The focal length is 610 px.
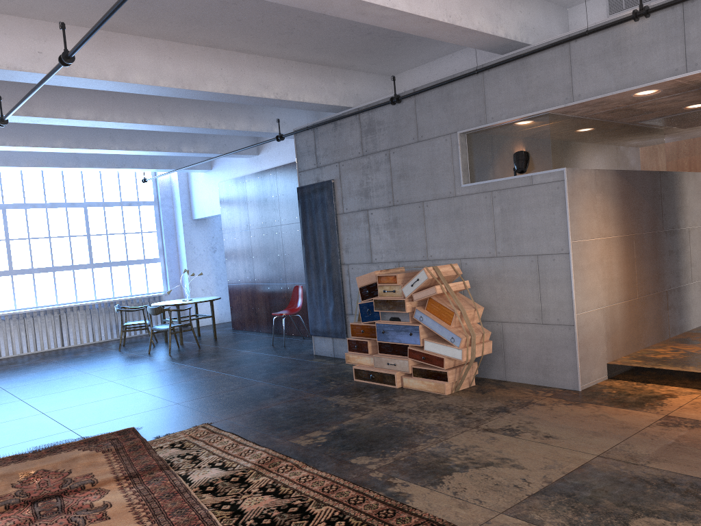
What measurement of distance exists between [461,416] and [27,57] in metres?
5.20

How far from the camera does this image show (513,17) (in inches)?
236

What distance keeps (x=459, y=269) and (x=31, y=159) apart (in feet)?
28.0

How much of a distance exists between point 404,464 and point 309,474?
2.24 ft

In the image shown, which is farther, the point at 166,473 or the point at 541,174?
the point at 541,174

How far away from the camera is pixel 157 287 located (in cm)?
1404

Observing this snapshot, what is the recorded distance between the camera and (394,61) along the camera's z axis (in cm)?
805

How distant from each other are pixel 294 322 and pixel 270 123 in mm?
3412

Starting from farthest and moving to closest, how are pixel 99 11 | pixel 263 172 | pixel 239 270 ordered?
pixel 239 270 → pixel 263 172 → pixel 99 11

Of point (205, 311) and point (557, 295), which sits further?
point (205, 311)

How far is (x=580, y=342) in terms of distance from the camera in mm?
5871

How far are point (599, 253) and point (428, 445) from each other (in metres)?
2.81

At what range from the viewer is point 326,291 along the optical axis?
8679 mm

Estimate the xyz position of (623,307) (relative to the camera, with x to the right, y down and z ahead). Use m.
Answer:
(2.63, 0.34, 6.45)

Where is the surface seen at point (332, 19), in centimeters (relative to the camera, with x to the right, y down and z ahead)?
(-46, -270, 637)

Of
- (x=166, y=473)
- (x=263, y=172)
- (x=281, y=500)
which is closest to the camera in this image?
(x=281, y=500)

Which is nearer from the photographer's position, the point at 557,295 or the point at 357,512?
the point at 357,512

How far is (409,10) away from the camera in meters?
5.03

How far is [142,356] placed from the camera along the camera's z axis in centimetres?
1040

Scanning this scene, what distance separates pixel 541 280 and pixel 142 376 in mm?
5716

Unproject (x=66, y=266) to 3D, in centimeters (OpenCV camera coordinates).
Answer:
(-652, -21, 1276)

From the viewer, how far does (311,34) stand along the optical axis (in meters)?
6.77

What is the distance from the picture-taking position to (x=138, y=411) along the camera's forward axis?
6.53 m
